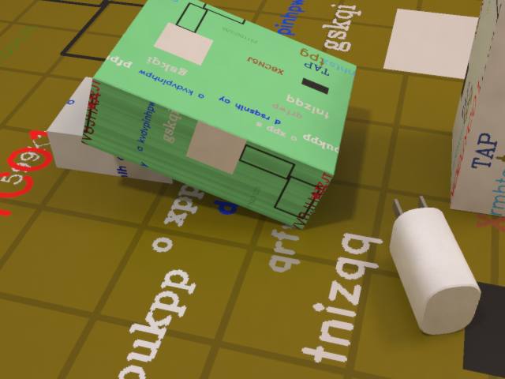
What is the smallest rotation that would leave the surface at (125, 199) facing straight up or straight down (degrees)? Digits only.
0
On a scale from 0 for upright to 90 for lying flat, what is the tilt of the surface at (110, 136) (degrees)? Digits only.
0
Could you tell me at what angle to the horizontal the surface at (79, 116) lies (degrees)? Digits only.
0
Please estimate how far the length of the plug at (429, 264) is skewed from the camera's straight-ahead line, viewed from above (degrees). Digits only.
7
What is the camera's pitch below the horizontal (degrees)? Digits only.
43
